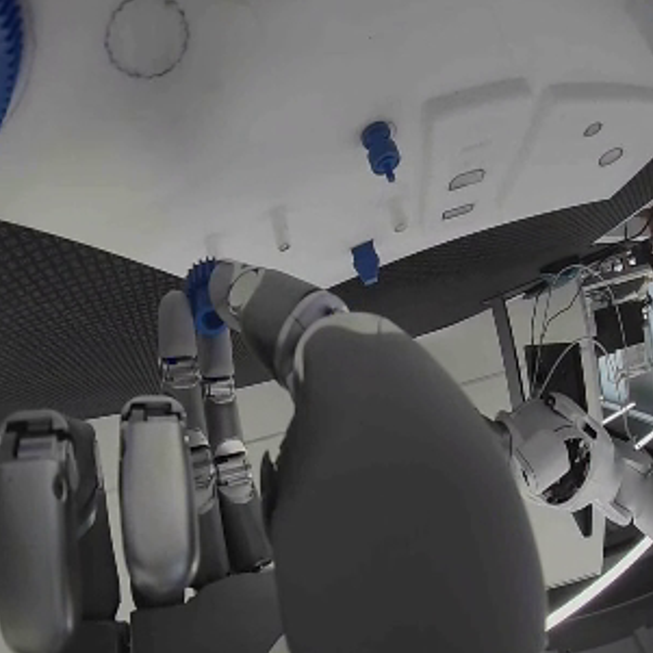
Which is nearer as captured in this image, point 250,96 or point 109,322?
point 250,96

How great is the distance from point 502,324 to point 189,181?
89.5cm

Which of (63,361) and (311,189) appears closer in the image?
(311,189)

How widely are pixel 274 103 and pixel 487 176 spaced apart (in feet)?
0.479

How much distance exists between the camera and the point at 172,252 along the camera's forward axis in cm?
15.9

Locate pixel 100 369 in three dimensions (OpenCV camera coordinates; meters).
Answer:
(-0.277, 0.032, 0.290)

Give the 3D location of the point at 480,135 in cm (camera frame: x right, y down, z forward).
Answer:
(8.3, -8.4, 14.0)

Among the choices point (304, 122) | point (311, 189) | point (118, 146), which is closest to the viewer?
point (118, 146)

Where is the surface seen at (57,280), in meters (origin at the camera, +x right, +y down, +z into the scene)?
(-0.161, -0.032, 0.131)

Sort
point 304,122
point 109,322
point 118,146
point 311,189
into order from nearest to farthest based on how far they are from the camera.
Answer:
point 118,146 → point 304,122 → point 311,189 → point 109,322

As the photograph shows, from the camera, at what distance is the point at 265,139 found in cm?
11.8

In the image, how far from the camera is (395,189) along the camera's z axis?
7.17 inches

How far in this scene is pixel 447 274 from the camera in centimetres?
42.1

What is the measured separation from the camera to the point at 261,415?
3.360 ft

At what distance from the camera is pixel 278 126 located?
0.376 ft

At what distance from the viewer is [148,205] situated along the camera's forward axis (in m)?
0.119

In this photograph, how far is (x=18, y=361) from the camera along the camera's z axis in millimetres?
176

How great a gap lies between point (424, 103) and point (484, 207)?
0.129 metres

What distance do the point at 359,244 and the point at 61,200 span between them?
200mm

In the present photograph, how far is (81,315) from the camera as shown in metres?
0.177

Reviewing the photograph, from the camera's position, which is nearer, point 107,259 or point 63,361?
point 107,259

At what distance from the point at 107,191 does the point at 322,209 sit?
12.1 centimetres
